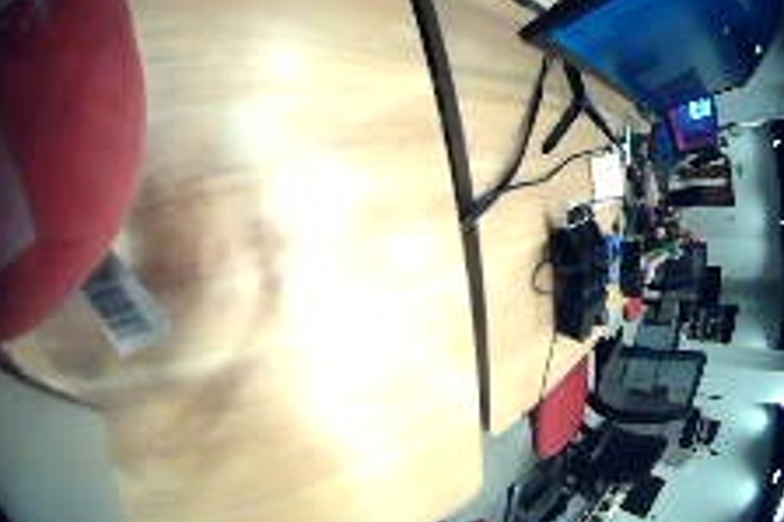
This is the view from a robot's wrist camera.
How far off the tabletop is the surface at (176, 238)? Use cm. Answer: 0.0
